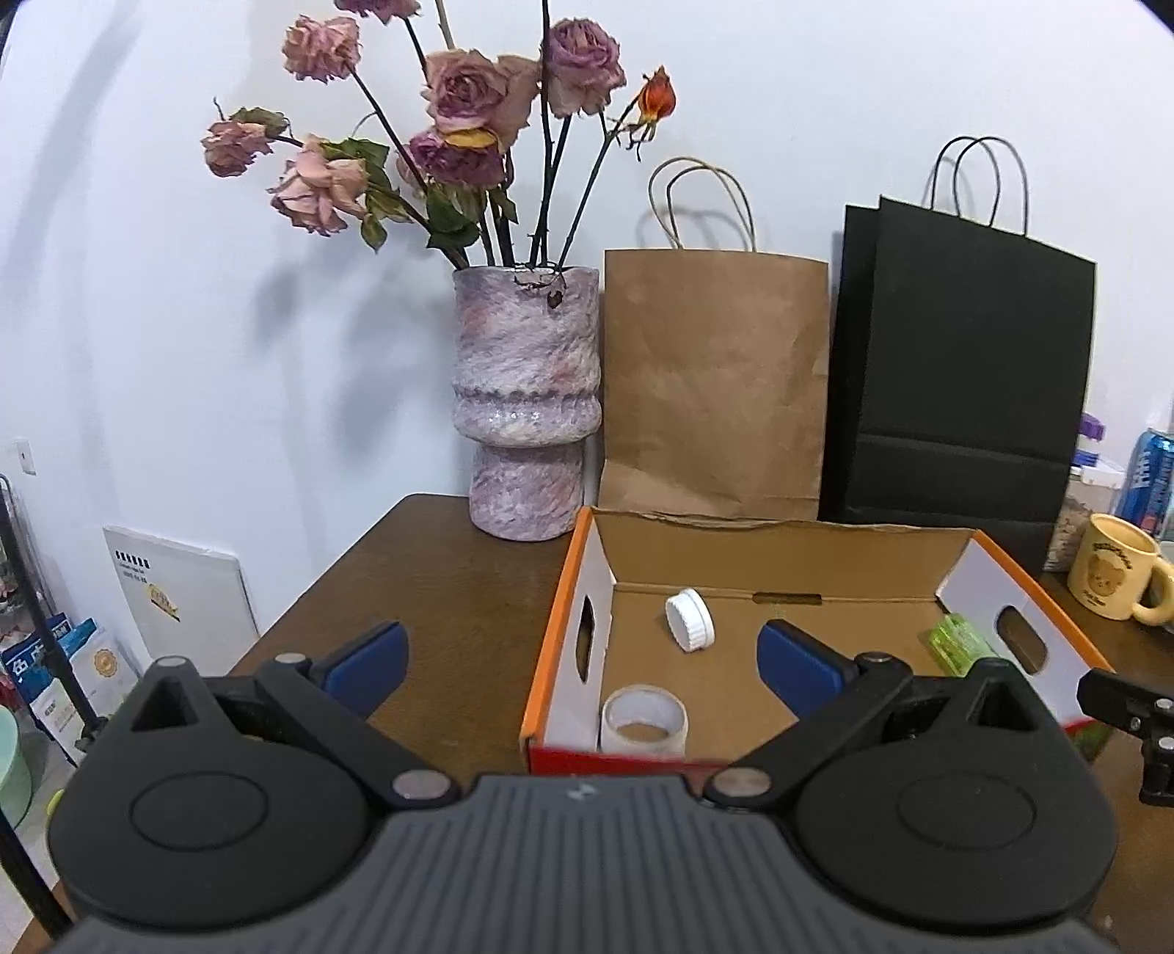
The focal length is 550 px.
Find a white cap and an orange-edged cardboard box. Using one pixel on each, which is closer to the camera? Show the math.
White cap: pixel (690, 621), depth ≈ 34.2 cm
Orange-edged cardboard box: pixel (862, 588), depth ≈ 39.8 cm
Compare the depths: 34.2 < 39.8
Closer: white cap
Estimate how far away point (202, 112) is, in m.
0.471
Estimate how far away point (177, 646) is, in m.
0.837
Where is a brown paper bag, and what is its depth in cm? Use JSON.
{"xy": [715, 343], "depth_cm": 45.3}
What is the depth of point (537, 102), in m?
0.449
